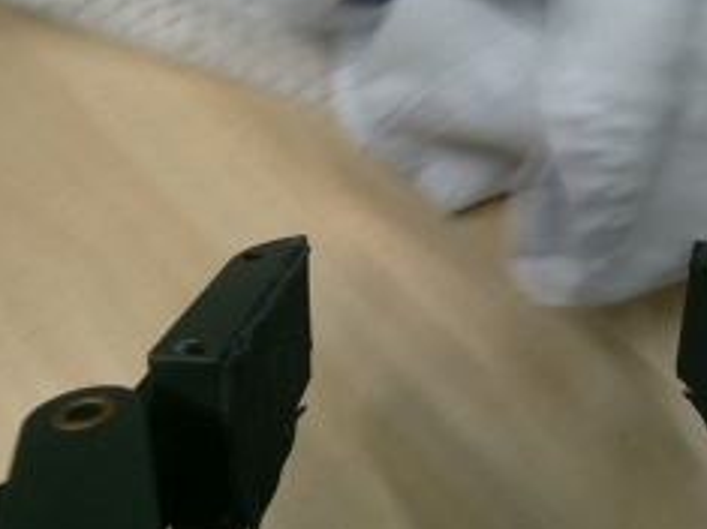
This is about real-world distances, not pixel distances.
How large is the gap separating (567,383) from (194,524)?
0.230 feet

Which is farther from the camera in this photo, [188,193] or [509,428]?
[188,193]

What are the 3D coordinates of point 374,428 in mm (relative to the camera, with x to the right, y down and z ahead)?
(4, 29, 119)

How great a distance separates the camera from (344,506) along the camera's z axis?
0.374ft

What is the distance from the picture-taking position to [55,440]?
0.065 meters

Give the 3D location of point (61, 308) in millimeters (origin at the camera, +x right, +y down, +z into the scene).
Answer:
(-59, 9, 142)

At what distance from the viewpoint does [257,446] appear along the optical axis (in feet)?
0.248

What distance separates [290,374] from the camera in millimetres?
89

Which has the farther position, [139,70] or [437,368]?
[139,70]

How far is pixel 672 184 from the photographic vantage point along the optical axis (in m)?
0.099

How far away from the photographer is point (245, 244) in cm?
14.0

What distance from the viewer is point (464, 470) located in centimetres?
11.2

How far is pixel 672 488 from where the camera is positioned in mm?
104

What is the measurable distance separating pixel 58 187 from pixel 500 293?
0.102 m

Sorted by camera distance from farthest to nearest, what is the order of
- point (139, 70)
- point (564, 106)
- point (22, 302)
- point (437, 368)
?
point (139, 70), point (22, 302), point (437, 368), point (564, 106)

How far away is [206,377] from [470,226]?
3.03 inches

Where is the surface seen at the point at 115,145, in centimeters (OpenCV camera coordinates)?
(-5.5, -2.8, 15.8)

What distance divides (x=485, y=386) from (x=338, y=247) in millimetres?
41

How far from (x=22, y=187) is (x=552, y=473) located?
130 millimetres

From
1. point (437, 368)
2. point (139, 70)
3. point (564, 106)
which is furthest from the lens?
point (139, 70)

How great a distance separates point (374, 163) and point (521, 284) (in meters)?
0.042

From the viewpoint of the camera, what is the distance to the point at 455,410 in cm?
11.7

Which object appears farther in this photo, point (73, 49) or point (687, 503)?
point (73, 49)
